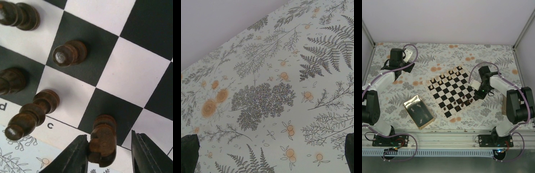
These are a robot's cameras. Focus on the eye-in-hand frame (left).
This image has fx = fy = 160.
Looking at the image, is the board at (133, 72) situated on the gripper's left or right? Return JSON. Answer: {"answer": "right"}
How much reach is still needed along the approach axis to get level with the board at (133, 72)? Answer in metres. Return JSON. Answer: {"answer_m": 0.03}
